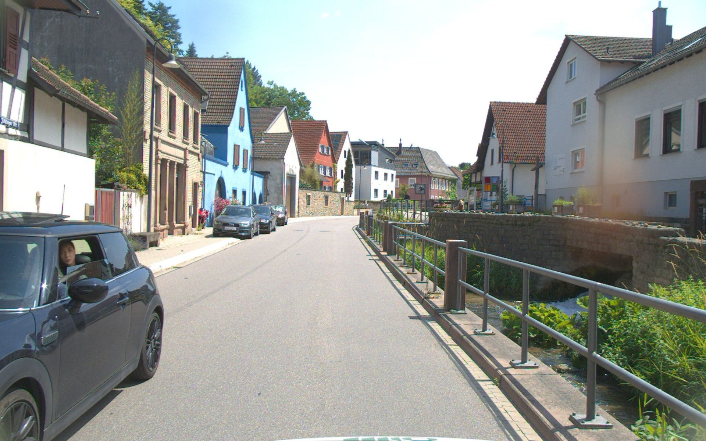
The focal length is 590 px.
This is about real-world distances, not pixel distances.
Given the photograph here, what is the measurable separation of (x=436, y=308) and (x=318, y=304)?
2.04 metres

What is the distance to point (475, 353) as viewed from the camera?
7097mm

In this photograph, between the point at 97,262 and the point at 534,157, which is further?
the point at 534,157

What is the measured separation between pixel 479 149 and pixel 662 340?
4768 centimetres

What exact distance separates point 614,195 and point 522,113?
2054cm

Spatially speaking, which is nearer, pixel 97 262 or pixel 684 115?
pixel 97 262

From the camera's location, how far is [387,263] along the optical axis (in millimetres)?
19098

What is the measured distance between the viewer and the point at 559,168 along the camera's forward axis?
36.8 meters

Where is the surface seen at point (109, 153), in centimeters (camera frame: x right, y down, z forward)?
(-844, -206, 2008)

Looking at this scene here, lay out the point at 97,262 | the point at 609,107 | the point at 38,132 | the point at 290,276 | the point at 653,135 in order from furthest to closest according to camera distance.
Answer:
the point at 609,107 → the point at 653,135 → the point at 290,276 → the point at 38,132 → the point at 97,262

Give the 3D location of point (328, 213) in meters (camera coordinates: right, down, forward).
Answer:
(-3.64, -0.40, 72.06)

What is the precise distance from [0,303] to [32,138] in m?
10.2

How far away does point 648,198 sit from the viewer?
26.6 meters

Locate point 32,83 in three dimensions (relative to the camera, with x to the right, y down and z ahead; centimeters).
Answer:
(-677, -265, 1233)

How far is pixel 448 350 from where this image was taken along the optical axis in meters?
7.12

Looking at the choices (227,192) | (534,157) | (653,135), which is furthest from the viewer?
(534,157)

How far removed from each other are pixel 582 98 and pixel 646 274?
23.9m

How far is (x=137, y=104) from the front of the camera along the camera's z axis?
70.5 ft

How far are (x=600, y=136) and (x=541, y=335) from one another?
23.4 meters

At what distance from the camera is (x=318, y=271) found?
16.0 m

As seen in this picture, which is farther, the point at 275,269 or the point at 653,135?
the point at 653,135

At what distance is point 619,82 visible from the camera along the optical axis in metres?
28.7

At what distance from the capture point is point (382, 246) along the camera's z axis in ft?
80.4
